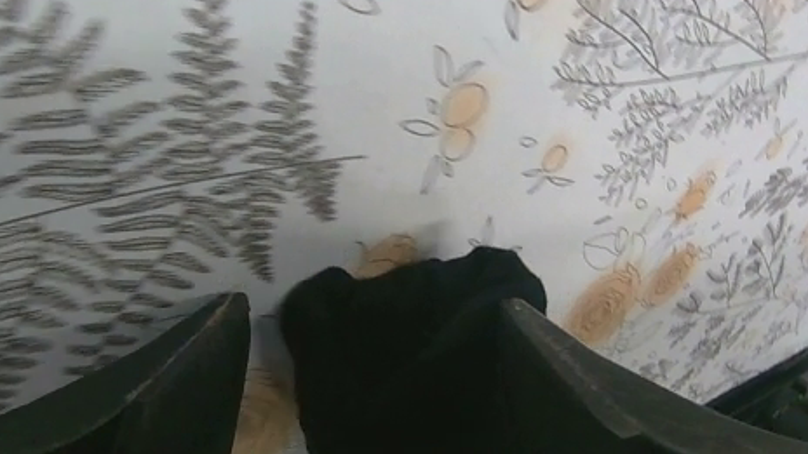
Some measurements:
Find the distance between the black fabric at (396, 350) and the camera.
around 0.15 metres
